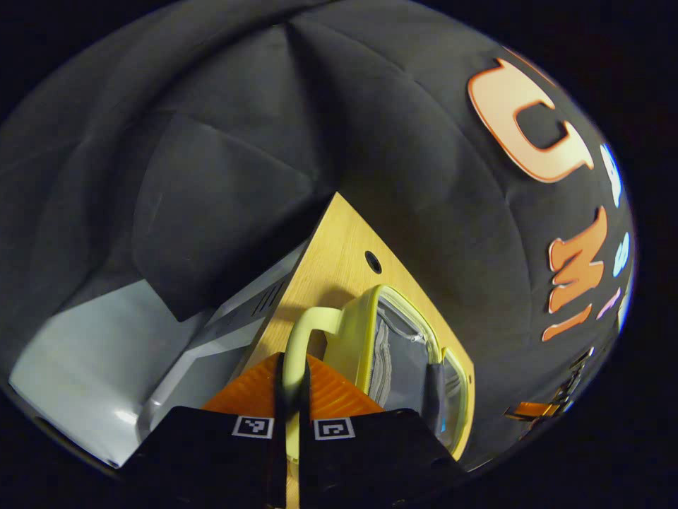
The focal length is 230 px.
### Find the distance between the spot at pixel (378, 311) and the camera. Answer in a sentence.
The z-distance from the camera to the spot at pixel (378, 311) is 27.7 cm.

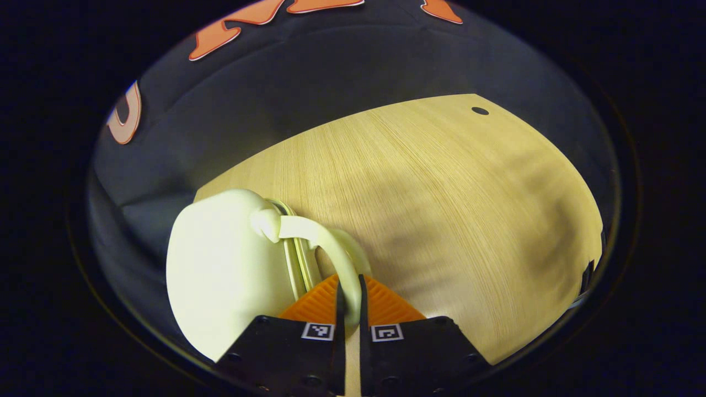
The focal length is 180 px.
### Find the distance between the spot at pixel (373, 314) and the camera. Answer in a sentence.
The z-distance from the camera to the spot at pixel (373, 314) is 7.5 cm.

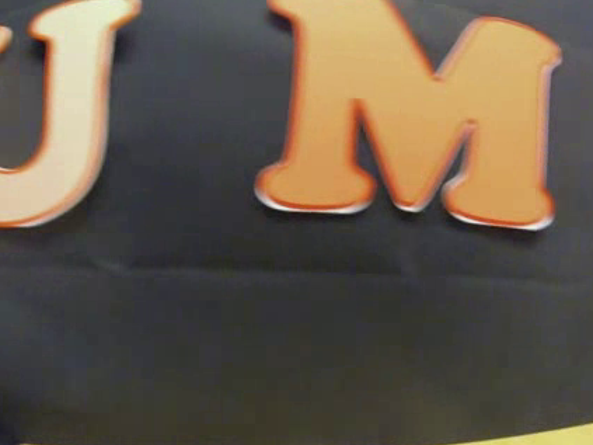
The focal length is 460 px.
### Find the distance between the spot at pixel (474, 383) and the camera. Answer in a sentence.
The z-distance from the camera to the spot at pixel (474, 383) is 57.4 cm.

